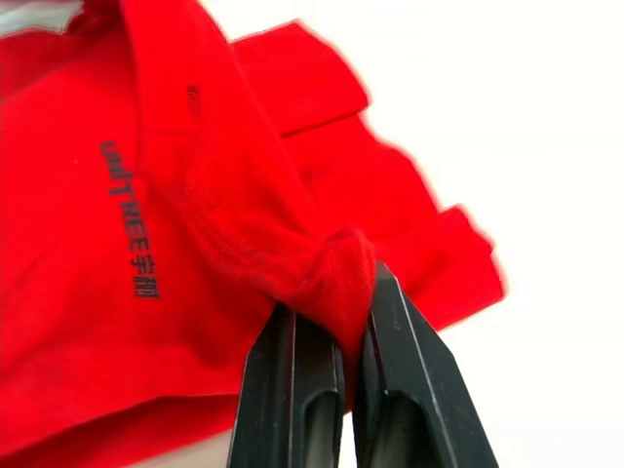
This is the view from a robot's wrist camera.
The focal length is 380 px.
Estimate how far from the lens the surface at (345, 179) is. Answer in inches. 6.6 inches from the camera.
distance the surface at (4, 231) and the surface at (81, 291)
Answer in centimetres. About 4.3 centimetres, straight-line.
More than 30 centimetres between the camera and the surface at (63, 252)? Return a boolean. False
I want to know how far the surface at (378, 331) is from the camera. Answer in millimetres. Its depth is about 62 millimetres.
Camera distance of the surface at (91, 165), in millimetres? I'd estimate 160 millimetres.
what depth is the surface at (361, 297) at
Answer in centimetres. Around 6.4 centimetres.
